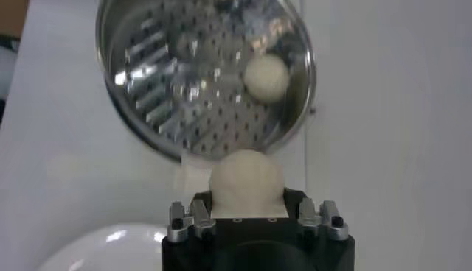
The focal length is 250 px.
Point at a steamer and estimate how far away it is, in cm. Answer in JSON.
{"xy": [163, 82], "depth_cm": 34.9}
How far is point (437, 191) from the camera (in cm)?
68.3
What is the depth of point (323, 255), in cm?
13.4
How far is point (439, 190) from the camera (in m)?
0.687
